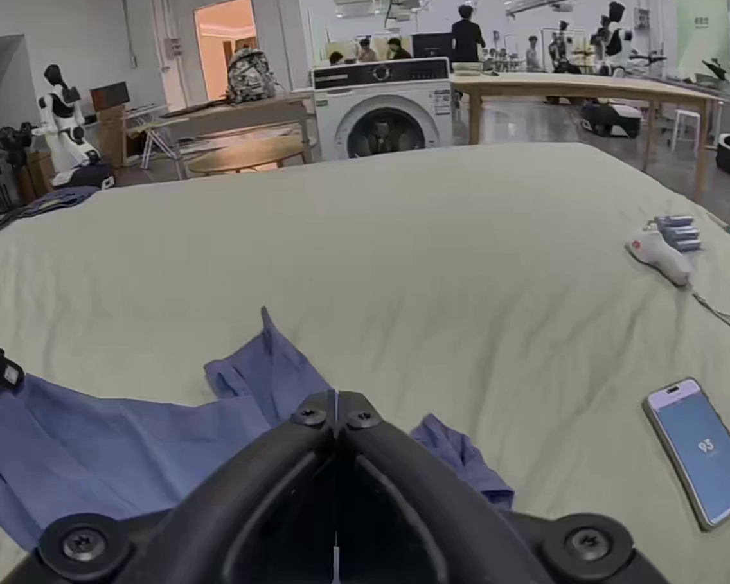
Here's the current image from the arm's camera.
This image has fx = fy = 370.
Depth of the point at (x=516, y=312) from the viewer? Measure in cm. 42.1 centimetres
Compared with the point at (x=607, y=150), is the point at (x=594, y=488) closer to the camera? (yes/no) yes
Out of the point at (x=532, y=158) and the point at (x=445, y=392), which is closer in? the point at (x=445, y=392)
